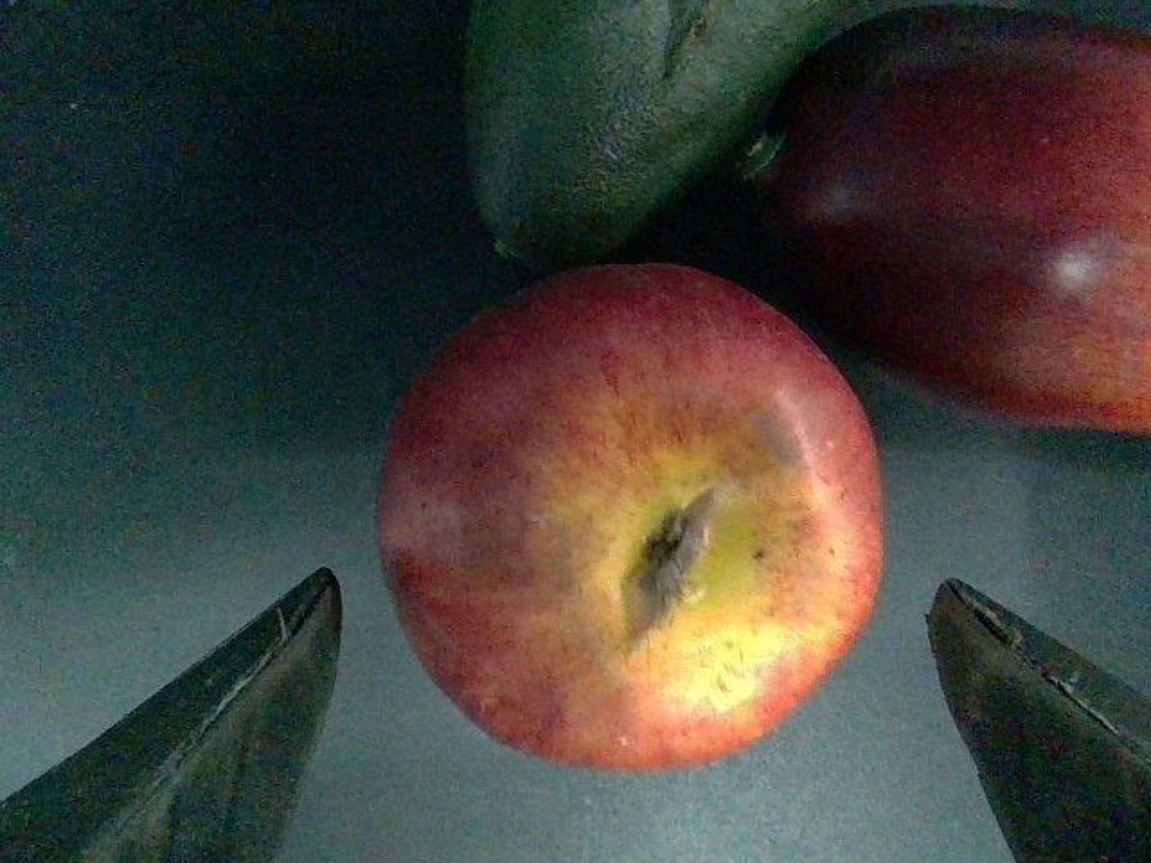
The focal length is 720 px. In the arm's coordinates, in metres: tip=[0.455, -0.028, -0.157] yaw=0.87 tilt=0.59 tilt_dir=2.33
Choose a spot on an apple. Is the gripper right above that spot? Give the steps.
Apple: at (630, 513)
Spot straight below the gripper: (631, 600)
Gap right in the picture ≈ -0.003 m
Gap up in the picture ≈ 0.013 m
Picture right, in the arm's axes = (cos(yaw), sin(yaw)) = (cos(0.87), sin(0.87)) = (0.645, 0.764)
Picture up, in the arm's axes = (-sin(yaw), cos(yaw)) = (-0.764, 0.645)
Move = gap right × picture right + gap up × picture up = -0.003 × (0.645, 0.764) + 0.013 × (-0.764, 0.645) = (-0.012, 0.006) m
Target = tip + move = (0.455, -0.028) + (-0.012, 0.006) = (0.443, -0.022) m
Length of the move = √((-0.012)² + 0.006²) = 0.013 m
Lined up (within 0.02 m)? 0.013 < 0.02, so yes
